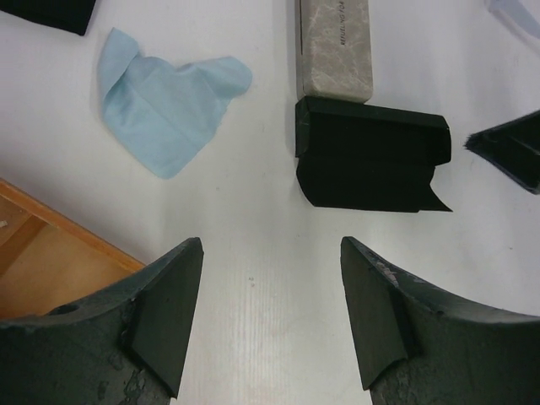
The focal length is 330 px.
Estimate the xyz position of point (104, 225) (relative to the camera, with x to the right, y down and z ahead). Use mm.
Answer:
(-128, 18, 245)

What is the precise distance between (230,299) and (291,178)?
118 millimetres

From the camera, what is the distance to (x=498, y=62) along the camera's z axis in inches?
16.74

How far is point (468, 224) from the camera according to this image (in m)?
0.370

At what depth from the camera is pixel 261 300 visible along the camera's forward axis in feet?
0.913

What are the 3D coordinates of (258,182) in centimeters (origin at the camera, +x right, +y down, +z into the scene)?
(-1.5, -1.7, 29.2)

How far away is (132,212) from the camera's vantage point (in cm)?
25.3

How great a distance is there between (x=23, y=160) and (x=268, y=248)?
0.196 meters

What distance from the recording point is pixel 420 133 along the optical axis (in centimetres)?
32.9

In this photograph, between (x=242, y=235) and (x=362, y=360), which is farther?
(x=242, y=235)

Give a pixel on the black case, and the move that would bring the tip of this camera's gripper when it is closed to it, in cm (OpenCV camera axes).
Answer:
(371,156), offset (9.8, -6.4, 17.6)

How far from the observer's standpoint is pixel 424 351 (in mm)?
66

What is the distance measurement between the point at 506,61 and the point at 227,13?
374 mm

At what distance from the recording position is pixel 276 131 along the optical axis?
0.998 ft

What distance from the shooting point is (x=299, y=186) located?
11.97 inches

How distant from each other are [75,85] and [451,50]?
0.409m

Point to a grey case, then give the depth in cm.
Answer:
[336, 46], 29.8 cm

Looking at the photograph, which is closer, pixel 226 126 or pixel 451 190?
pixel 226 126

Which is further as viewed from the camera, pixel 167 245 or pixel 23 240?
pixel 167 245

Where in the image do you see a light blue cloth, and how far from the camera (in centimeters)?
(169,101), 26.0 centimeters
